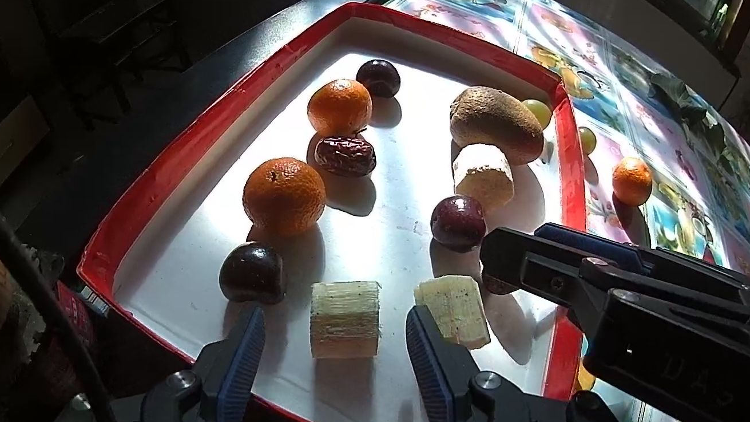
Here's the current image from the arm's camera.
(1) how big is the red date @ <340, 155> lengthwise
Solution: 1.2in
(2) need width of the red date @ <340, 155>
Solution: 0.8in
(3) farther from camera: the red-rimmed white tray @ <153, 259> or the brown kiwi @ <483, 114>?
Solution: the brown kiwi
